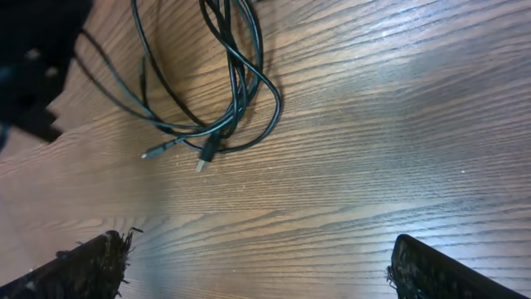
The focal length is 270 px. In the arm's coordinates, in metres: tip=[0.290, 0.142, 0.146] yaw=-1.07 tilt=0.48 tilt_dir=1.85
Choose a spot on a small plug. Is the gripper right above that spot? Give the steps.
Small plug: pixel (211, 146)
Where the gripper would land: (348, 137)
Offset right in the picture ~ -0.140 m
Offset up in the picture ~ -0.028 m
Picture right, in the arm's axes = (cos(yaw), sin(yaw)) = (cos(-1.07), sin(-1.07)) = (0.480, -0.877)
Picture up, in the arm's axes = (-sin(yaw), cos(yaw)) = (0.877, 0.480)
Move = offset right * picture right + offset up * picture up = -0.140 * (0.480, -0.877) + (-0.028) * (0.877, 0.480) = (-0.092, 0.109) m
Target = tip + move = (0.290, 0.142) + (-0.092, 0.109) = (0.198, 0.251) m
Length of the move = sqrt((-0.092)**2 + 0.109**2) = 0.143 m
Lined up (within 0.02 m)? 0.143 >= 0.02, so no
